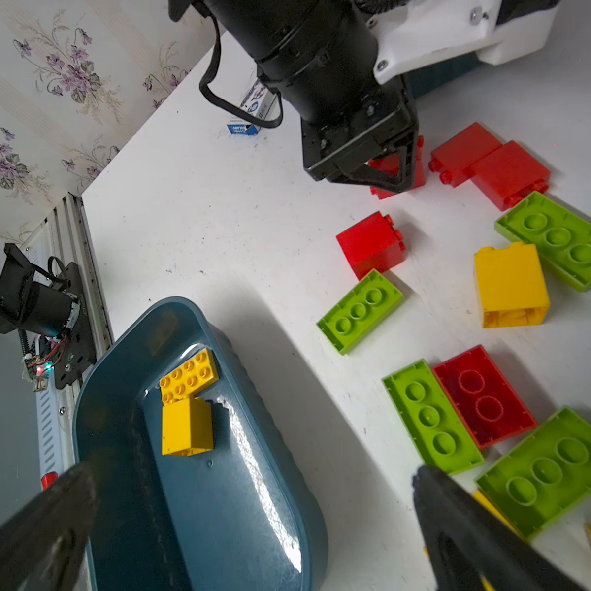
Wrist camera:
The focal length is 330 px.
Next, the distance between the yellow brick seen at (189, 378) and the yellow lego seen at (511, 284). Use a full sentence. The distance from the yellow brick seen at (189, 378) to the yellow lego seen at (511, 284) is 263 millimeters.
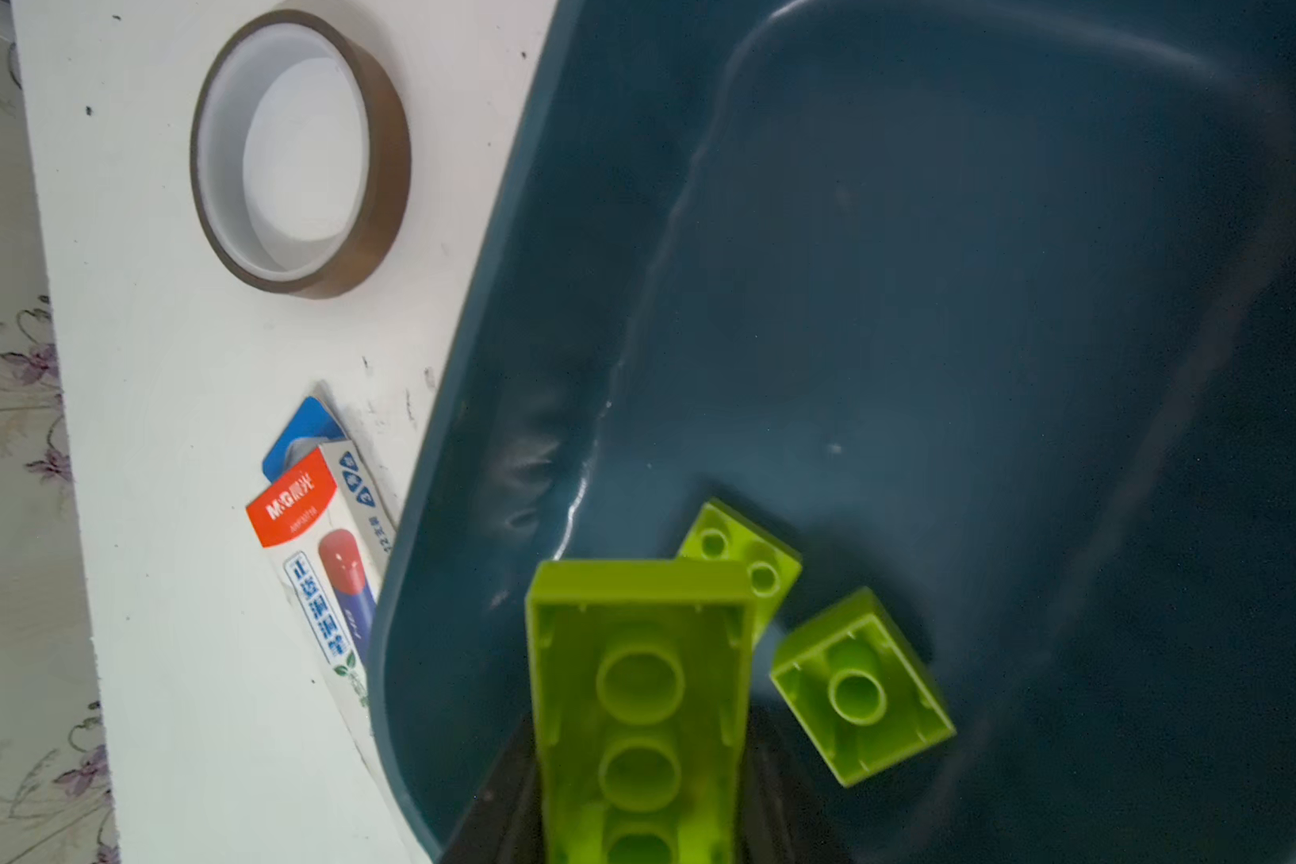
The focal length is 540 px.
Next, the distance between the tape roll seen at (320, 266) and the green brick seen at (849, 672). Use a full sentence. The distance from the tape roll seen at (320, 266) to the green brick seen at (849, 672) is 211 millimeters.
